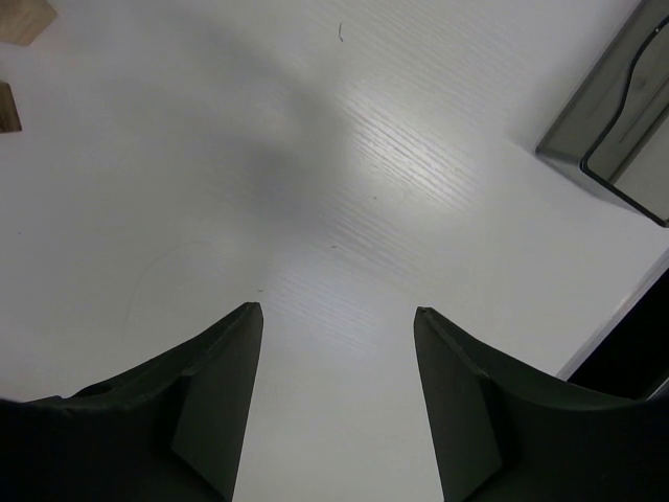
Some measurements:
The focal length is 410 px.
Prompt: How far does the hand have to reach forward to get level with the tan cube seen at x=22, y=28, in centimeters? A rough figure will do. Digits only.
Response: 18

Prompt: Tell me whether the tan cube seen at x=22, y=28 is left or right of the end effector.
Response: left

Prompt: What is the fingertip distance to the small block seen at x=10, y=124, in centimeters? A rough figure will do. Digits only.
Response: 26

